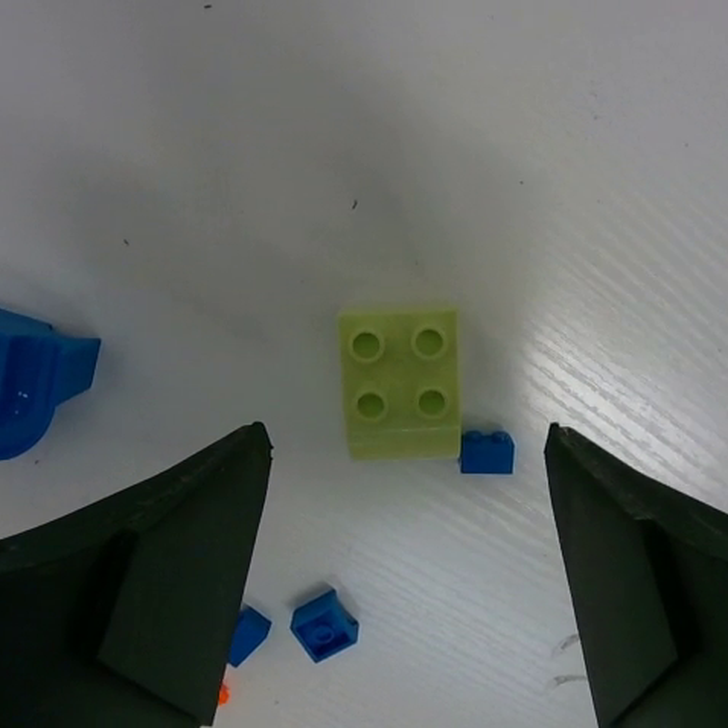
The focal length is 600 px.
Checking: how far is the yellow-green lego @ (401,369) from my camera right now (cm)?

About 16 cm

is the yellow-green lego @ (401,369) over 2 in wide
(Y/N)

N

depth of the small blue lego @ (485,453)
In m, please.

About 0.18 m

